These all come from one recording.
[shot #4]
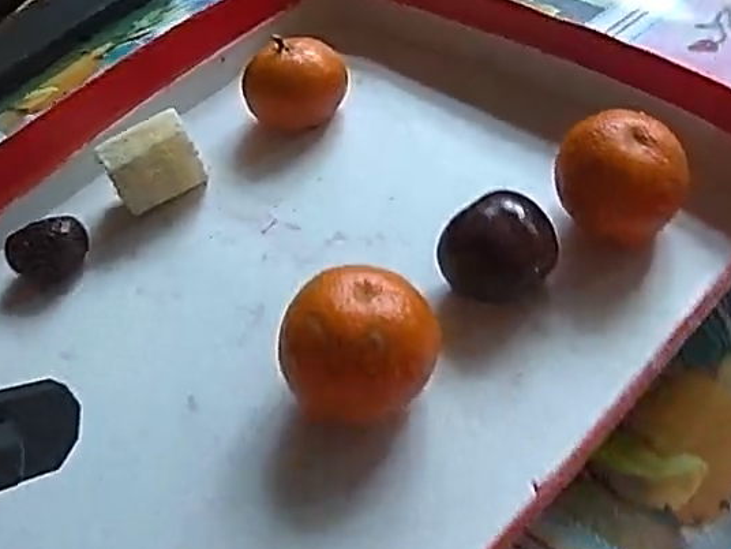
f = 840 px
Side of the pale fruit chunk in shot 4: left.
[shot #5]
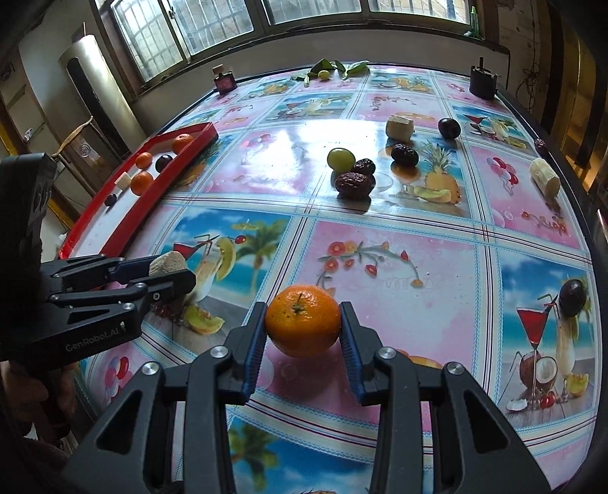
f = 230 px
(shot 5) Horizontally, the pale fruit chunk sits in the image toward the right.
